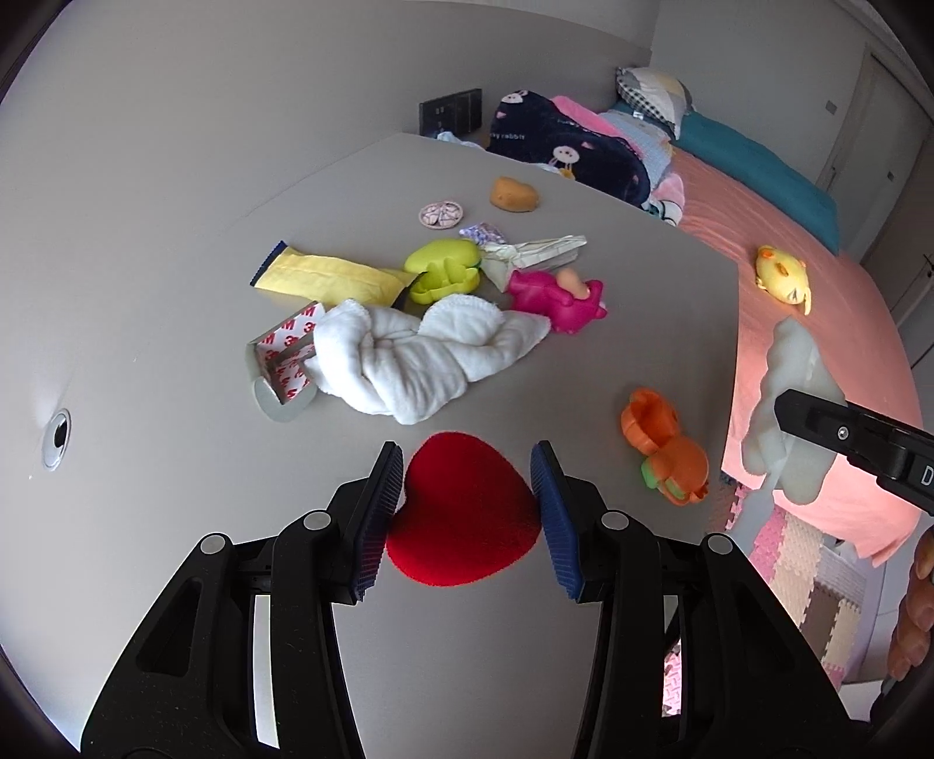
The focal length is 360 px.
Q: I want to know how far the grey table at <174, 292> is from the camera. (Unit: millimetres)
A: The grey table at <174, 292> sits about 252 mm away.
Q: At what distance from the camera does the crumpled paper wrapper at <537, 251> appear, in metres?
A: It's roughly 0.240 m from the lens.
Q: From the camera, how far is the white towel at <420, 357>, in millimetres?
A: Estimated at 177 mm.
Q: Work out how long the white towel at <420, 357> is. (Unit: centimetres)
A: 12.1 cm or so.
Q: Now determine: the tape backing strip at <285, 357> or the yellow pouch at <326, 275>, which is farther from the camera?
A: The farther one is the yellow pouch.
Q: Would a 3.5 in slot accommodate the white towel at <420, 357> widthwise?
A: yes
